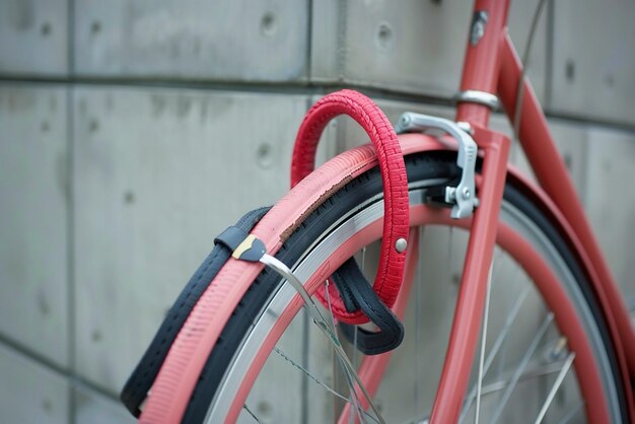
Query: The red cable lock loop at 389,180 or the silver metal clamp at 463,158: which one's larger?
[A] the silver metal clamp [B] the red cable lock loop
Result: [B]
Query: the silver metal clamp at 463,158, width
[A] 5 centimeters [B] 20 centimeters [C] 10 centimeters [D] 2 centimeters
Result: [A]
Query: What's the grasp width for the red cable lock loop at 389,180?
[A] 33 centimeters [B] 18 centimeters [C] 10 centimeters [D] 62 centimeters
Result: [C]
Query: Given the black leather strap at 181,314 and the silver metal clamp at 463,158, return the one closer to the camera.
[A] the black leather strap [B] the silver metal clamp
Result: [A]
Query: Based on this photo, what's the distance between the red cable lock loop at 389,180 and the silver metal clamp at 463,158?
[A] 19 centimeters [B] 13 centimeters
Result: [B]
